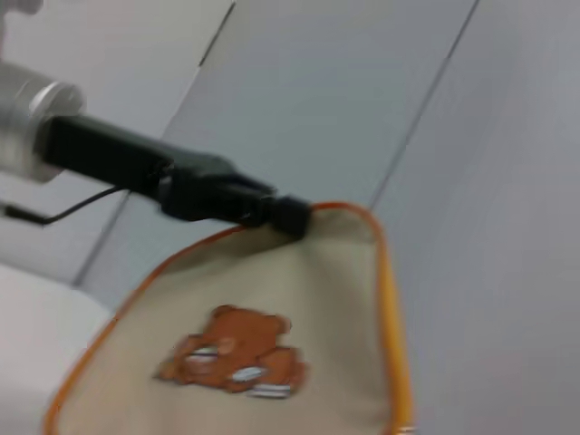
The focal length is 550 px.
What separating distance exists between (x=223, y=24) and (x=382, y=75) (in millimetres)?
340

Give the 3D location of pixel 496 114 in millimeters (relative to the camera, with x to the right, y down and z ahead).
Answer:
(230, -120, 637)

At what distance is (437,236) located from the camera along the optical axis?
62.1cm

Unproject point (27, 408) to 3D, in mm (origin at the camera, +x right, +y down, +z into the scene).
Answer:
(-231, 163, 477)

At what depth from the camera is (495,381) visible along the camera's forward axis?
53.9 centimetres

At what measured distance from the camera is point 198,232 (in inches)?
31.76

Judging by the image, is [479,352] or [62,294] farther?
[62,294]

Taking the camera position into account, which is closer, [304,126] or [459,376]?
[459,376]

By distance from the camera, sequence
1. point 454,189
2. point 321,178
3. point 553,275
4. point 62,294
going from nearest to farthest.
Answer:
point 553,275 < point 454,189 < point 321,178 < point 62,294

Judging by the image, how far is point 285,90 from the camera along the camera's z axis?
2.679ft

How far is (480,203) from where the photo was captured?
1.999ft

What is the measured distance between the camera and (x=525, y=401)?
1.709 feet

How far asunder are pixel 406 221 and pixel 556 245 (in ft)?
0.53

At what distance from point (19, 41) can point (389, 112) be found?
1.584ft

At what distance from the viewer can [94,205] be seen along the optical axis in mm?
875

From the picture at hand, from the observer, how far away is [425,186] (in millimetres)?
651

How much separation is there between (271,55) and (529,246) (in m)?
0.49
